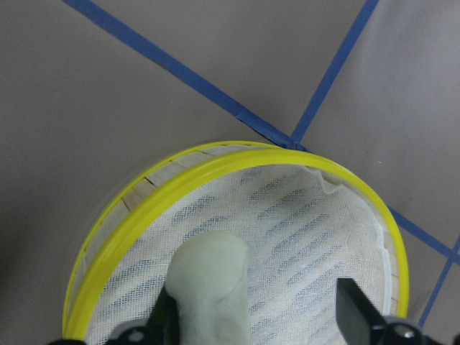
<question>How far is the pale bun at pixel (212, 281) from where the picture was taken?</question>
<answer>138 millimeters</answer>
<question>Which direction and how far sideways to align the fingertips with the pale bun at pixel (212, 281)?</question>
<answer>21 millimeters left</answer>
